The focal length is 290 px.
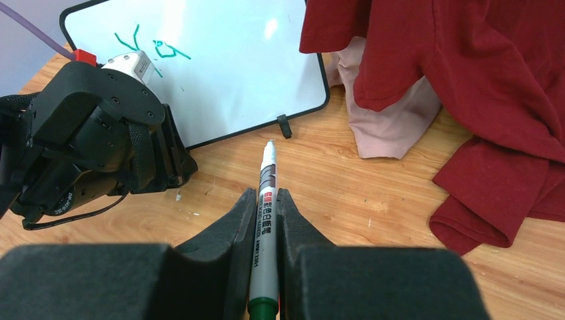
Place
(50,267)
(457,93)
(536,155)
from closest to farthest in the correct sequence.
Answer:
(50,267)
(457,93)
(536,155)

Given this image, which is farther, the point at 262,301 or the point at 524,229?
the point at 524,229

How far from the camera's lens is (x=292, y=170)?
15.79 inches

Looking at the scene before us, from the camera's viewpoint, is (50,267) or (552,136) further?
(552,136)

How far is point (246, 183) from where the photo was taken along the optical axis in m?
0.404

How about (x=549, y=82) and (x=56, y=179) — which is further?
(x=549, y=82)

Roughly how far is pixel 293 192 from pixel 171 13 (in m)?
0.270

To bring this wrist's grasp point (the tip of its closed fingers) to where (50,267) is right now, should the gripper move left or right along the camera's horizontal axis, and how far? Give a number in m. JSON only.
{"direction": "left", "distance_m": 0.021}

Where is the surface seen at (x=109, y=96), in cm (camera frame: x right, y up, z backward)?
(-11.7, 4.3, -19.6)

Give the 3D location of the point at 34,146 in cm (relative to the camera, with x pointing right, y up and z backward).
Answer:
(-16.2, 0.8, -18.8)

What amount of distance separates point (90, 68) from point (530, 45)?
516 mm

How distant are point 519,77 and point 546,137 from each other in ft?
0.249

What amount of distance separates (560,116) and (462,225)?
0.636 feet

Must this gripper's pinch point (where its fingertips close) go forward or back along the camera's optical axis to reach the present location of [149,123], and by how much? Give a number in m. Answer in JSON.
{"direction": "forward", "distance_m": 0.064}

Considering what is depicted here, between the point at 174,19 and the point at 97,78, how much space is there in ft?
0.621

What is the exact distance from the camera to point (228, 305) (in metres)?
0.063

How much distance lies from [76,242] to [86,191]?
236 millimetres

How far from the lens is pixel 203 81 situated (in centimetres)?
38.1

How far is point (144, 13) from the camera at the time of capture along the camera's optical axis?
343mm

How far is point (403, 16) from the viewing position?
0.232 m

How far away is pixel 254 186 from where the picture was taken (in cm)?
39.8

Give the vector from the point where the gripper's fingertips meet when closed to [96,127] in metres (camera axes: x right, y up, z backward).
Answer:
(-0.122, 0.041, -0.049)

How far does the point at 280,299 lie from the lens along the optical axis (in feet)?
0.295

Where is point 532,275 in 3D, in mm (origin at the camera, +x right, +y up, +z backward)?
(262, -122, -294)

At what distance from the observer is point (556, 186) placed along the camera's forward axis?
0.315 m

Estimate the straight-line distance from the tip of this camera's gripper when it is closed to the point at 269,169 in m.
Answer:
0.020

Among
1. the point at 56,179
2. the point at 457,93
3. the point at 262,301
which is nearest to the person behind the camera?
the point at 262,301
